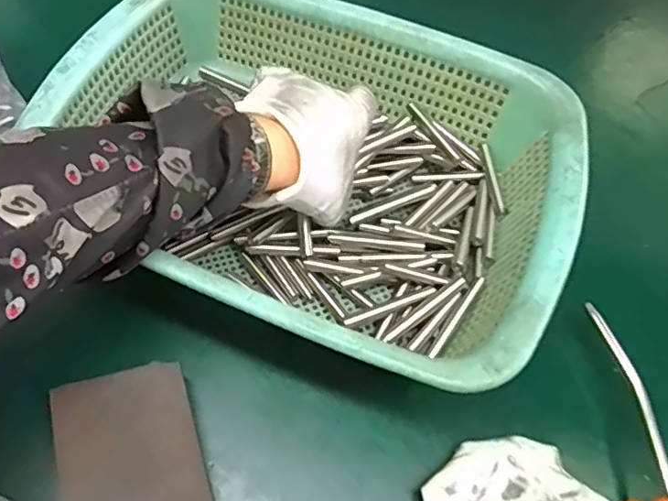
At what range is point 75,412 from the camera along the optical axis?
27.9 cm

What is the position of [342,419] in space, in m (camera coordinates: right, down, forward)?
(0.003, 0.091, 0.319)

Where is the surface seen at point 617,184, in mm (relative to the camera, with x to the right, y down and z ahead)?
(331, -81, 727)

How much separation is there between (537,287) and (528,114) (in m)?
0.14

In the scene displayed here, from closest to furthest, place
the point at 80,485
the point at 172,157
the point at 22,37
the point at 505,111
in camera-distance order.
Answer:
the point at 172,157 → the point at 80,485 → the point at 505,111 → the point at 22,37

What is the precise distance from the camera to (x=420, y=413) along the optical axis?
32.5 cm

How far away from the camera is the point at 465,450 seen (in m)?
0.31

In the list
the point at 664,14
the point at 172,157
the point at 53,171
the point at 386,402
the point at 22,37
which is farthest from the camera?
the point at 664,14

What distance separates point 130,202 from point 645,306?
630 millimetres

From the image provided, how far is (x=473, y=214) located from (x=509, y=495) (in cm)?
16.2

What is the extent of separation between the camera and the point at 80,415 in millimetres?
278

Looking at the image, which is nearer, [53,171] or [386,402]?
[53,171]

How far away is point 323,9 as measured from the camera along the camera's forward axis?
0.38 meters

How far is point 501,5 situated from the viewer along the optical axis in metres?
0.74

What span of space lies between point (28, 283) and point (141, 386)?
98 millimetres

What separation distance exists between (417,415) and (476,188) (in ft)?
0.51

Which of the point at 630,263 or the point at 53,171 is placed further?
the point at 630,263

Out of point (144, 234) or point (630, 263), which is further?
point (630, 263)

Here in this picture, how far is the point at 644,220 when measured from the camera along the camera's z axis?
0.71 metres

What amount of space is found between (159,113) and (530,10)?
63.3cm

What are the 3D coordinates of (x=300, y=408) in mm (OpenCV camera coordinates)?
(-20, 86, 320)

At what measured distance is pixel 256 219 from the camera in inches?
13.88

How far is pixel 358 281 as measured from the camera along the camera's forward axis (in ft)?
1.12
